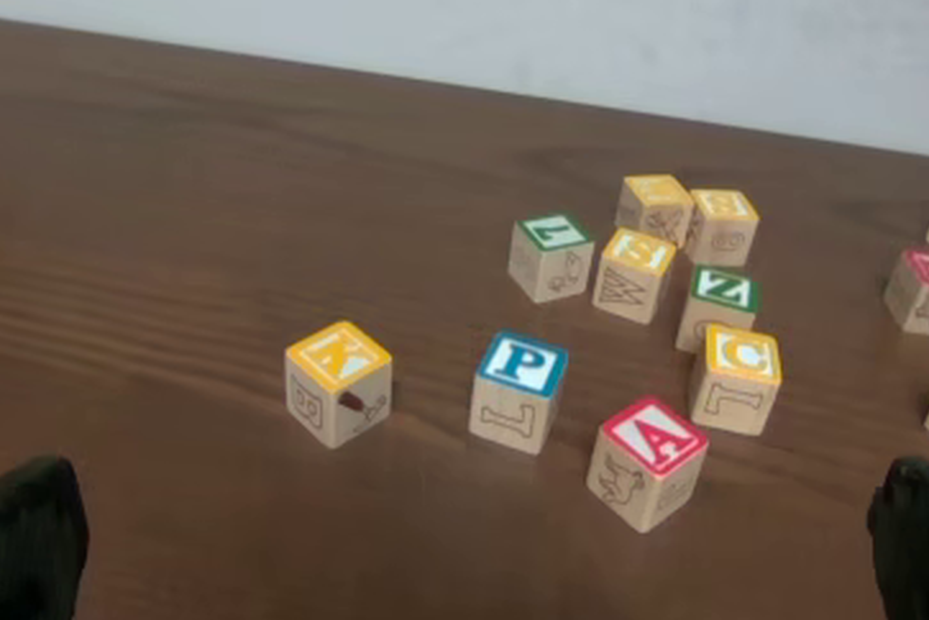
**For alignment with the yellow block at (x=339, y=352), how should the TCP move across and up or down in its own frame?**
left by 2.0 inches and down by 4.5 inches

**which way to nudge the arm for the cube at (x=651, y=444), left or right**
right

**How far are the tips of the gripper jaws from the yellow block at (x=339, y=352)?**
about 9.0 inches

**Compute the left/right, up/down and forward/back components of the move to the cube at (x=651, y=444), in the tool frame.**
right by 2.5 inches, down by 5.1 inches and forward by 6.1 inches

